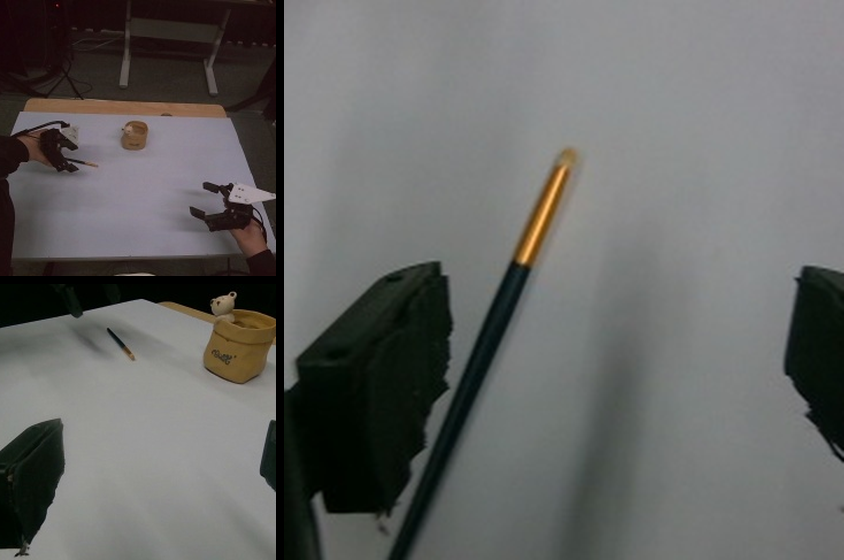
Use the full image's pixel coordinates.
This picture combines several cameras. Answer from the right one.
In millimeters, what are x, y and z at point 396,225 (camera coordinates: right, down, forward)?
(-59, -19, 181)

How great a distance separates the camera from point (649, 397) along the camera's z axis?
0.165 meters

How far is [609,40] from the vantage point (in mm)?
183

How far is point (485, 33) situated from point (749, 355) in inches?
5.85

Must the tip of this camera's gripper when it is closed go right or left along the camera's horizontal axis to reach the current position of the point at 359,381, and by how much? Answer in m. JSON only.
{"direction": "left", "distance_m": 0.038}

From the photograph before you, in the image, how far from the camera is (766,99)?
0.175 m

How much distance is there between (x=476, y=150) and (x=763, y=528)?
0.158 meters

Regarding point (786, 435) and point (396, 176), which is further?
point (396, 176)

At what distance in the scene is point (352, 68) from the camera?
19.1 centimetres

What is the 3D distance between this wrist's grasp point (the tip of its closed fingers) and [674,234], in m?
0.068

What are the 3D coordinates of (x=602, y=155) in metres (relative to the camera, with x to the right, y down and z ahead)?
(0.014, -0.044, 0.178)

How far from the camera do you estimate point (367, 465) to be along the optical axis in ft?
0.228

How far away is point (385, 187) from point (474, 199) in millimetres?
33

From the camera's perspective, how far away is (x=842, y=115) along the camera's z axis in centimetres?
17.2

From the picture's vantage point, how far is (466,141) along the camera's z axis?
0.183 m

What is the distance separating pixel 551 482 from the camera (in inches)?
6.47

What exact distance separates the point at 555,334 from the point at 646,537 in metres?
0.071

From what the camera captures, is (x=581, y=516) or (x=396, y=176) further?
(x=396, y=176)

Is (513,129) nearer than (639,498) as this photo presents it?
No

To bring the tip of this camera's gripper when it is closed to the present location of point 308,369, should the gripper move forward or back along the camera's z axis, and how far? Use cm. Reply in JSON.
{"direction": "back", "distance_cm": 4.8}

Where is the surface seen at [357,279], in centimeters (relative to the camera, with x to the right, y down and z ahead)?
(-7.3, 0.0, 17.9)

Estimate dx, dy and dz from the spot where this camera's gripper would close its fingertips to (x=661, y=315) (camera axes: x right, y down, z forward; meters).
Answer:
(0.021, 0.004, 0.055)

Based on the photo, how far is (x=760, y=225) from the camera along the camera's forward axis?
17.0 cm

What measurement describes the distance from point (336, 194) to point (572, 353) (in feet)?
0.337
